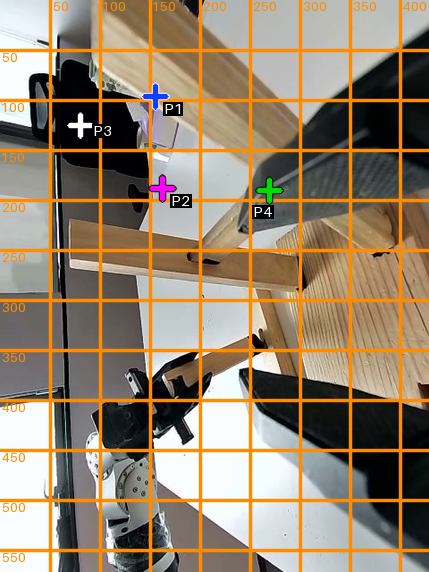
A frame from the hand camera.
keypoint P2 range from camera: 28.0 inches.
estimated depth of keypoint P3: 56.6 inches.
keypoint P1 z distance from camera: 3.8 inches.
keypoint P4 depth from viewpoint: 3.0 inches.
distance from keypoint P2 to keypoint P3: 44.6 inches.
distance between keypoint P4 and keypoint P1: 2.4 inches.
